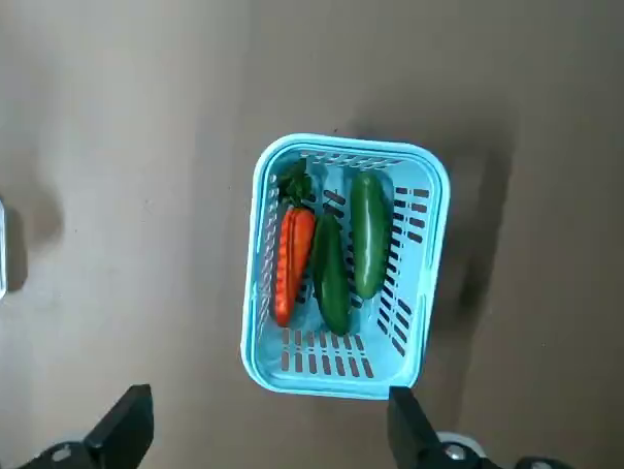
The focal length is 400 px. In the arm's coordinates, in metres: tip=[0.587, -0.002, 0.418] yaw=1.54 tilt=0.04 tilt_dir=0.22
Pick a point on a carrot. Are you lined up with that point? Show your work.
Carrot: at (297, 229)
Where the gripper would land: (286, 246)
Error right in the picture ≈ 0.014 m
Error up in the picture ≈ 0.022 m
Picture right, in the arm's axes = (cos(yaw), sin(yaw)) = (cos(1.54), sin(1.54)) = (0.031, 1.000)
Picture up, in the arm's axes = (-sin(yaw), cos(yaw)) = (-1.000, 0.031)
Move = error right · picture right + error up · picture up = 0.014 · (0.031, 1.000) + 0.022 · (-1.000, 0.031) = (-0.022, 0.015) m
Target = tip + move = (0.587, -0.002) + (-0.022, 0.015) = (0.565, 0.013) m
Distance to move = √((-0.022)² + 0.015²) = 0.027 m
Lined up (within 0.02 m)? 0.027 ≥ 0.02, so no
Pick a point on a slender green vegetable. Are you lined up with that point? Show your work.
Slender green vegetable: at (370, 212)
Where the gripper would land: (286, 246)
Error right in the picture ≈ 0.110 m
Error up in the picture ≈ 0.043 m
Picture right, in the arm's axes = (cos(yaw), sin(yaw)) = (cos(1.54), sin(1.54)) = (0.031, 1.000)
Picture up, in the arm's axes = (-sin(yaw), cos(yaw)) = (-1.000, 0.031)
Move = error right · picture right + error up · picture up = 0.110 · (0.031, 1.000) + 0.043 · (-1.000, 0.031) = (-0.040, 0.111) m
Target = tip + move = (0.587, -0.002) + (-0.040, 0.111) = (0.547, 0.109) m
Distance to move = √((-0.040)² + 0.111²) = 0.118 m
Lined up (within 0.02 m)? 0.118 ≥ 0.02, so no
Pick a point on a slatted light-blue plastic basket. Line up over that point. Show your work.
Slatted light-blue plastic basket: at (301, 358)
Where the gripper would land: (286, 246)
Error right in the picture ≈ 0.018 m
Error up in the picture ≈ -0.130 m
Picture right, in the arm's axes = (cos(yaw), sin(yaw)) = (cos(1.54), sin(1.54)) = (0.031, 1.000)
Picture up, in the arm's axes = (-sin(yaw), cos(yaw)) = (-1.000, 0.031)
Move = error right · picture right + error up · picture up = 0.018 · (0.031, 1.000) + (-0.130) · (-1.000, 0.031) = (0.131, 0.014) m
Target = tip + move = (0.587, -0.002) + (0.131, 0.014) = (0.718, 0.012) m
Distance to move = √(0.131² + 0.014²) = 0.132 m
Already lined up (within 0.02 m)? 0.132 ≥ 0.02, so no
